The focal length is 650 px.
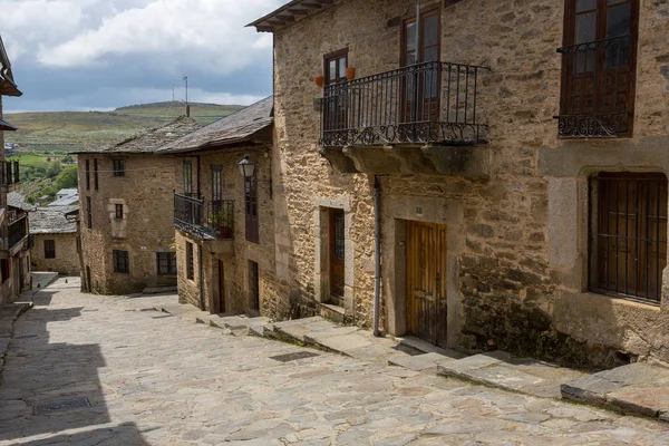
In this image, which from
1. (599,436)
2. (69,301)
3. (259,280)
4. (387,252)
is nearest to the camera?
(599,436)

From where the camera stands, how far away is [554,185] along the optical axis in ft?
23.0

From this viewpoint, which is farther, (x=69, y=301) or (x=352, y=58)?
(x=69, y=301)

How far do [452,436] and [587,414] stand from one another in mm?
1167

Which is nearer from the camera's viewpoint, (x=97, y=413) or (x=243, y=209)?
(x=97, y=413)

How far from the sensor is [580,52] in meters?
6.64

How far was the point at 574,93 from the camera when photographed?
6.68 metres

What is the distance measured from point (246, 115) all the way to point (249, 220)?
3631mm

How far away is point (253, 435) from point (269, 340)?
5.80 m

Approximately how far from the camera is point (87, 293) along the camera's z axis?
104ft

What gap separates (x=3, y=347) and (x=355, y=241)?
703 cm

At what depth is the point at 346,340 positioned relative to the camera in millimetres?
9875

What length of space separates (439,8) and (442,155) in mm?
2140

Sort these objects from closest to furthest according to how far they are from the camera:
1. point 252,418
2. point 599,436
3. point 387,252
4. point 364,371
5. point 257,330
1. point 599,436
2. point 252,418
3. point 364,371
4. point 387,252
5. point 257,330

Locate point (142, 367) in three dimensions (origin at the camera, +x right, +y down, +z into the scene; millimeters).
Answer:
(-2866, 2152, 9742)

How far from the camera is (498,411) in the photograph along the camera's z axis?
563cm

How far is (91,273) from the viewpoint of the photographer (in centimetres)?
3178

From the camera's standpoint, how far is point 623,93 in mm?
6281

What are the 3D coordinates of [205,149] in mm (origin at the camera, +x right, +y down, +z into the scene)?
(-3343, -1896, 16969)

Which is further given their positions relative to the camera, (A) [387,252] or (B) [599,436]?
(A) [387,252]

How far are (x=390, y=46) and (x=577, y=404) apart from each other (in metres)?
5.75

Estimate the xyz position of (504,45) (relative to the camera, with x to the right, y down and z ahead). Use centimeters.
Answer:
(194, -203, 747)

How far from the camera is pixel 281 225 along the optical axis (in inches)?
526
